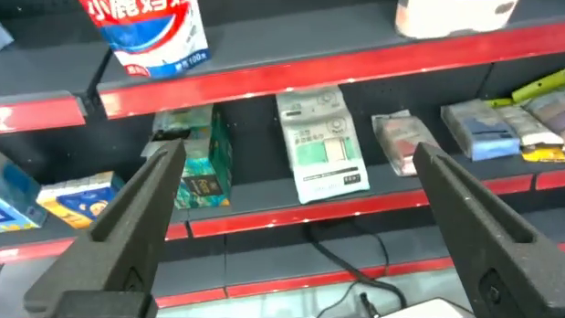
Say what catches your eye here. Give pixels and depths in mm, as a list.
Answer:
- teal box [198,169]: 613 mm

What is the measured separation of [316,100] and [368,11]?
0.300m

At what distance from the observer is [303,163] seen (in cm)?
71.5

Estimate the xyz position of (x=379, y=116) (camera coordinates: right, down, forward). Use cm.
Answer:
(28.2, -12.2, 87.2)

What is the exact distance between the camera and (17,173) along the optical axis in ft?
2.217

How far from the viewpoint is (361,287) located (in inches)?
39.34

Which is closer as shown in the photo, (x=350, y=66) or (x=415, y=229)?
(x=350, y=66)

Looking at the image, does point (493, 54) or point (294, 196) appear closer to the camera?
point (493, 54)

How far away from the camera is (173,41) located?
39.9 centimetres

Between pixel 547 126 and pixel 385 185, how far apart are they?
1.600ft

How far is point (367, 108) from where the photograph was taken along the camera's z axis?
886 mm

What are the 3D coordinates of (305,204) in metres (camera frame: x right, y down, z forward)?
(0.055, 0.109, 0.710)

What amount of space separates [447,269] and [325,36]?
95.0 centimetres

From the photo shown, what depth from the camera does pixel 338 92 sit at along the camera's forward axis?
2.600 ft

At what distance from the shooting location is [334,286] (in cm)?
100.6

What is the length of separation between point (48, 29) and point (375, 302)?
1105mm

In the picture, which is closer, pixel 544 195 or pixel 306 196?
pixel 306 196

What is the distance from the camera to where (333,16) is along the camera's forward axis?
0.496 meters
